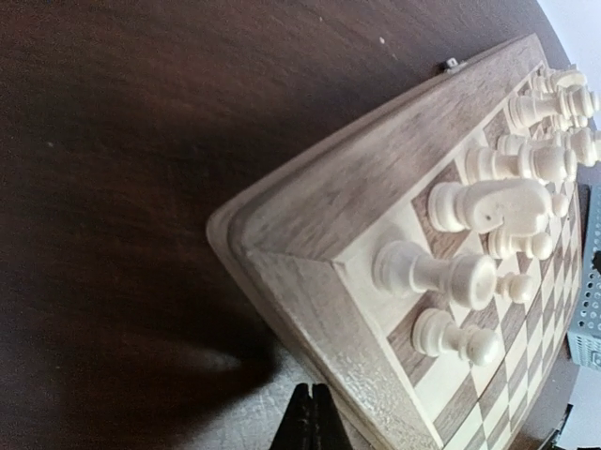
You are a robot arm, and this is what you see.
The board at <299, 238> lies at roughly 7.4 centimeters from the camera.
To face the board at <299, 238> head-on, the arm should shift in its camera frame up.
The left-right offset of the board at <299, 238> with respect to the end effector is 0.3 centimeters left.
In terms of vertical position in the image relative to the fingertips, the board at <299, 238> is further up.
